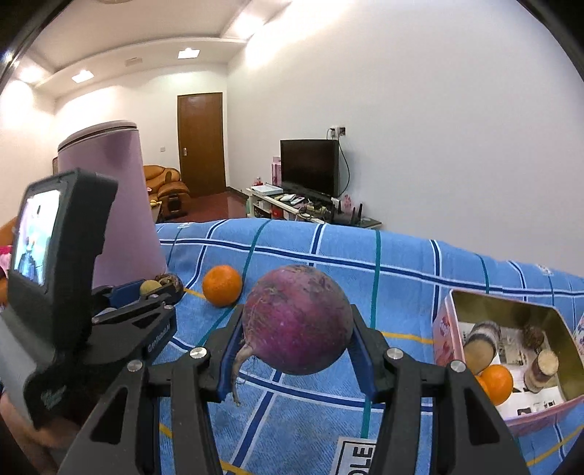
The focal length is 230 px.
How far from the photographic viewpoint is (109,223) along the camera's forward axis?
18.9 centimetres

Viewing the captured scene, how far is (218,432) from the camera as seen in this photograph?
0.381 feet

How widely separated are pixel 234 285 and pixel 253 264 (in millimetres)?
42

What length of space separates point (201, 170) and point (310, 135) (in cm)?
283.2

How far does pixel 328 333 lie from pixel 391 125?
1531 millimetres

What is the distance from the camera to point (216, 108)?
352.1 centimetres

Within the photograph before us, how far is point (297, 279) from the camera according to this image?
0.091 metres

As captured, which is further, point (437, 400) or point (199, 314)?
point (199, 314)

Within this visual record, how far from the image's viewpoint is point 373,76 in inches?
44.88

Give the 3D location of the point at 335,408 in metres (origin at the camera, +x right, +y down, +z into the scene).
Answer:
(0.032, 0.119, 0.139)

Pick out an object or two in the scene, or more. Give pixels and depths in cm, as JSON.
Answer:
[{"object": "dark television", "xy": [309, 165], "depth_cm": 177.7}, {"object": "open pink tin box", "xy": [444, 325], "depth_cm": 17.3}, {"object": "large round purple radish", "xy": [298, 319], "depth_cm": 8.1}]

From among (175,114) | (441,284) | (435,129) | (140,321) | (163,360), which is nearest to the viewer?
(140,321)

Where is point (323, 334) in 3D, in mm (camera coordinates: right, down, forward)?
(11, 31, 81)

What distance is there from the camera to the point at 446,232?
1088 millimetres

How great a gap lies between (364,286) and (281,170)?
2093 millimetres

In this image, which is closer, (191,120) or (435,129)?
(435,129)

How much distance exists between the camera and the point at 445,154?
956 millimetres

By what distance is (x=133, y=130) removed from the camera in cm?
17.9
